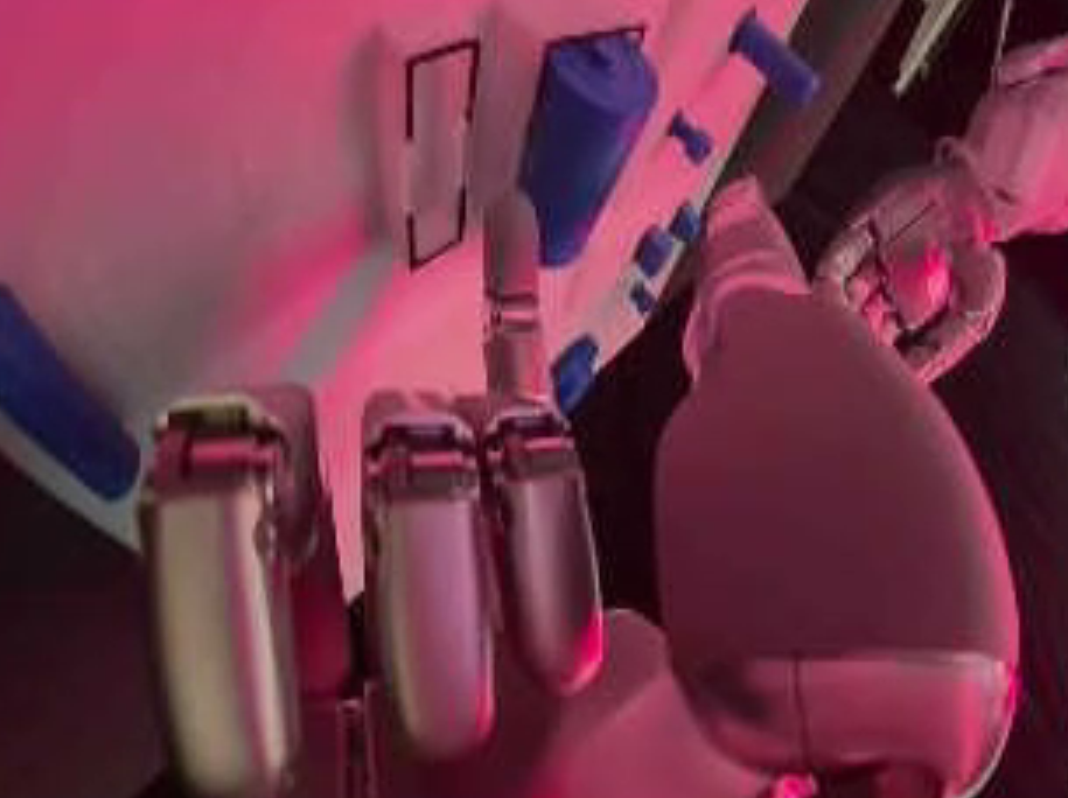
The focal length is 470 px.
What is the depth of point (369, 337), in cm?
14.6
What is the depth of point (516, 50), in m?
0.10
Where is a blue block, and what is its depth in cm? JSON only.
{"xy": [586, 134], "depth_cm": 11.4}
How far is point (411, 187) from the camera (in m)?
0.11
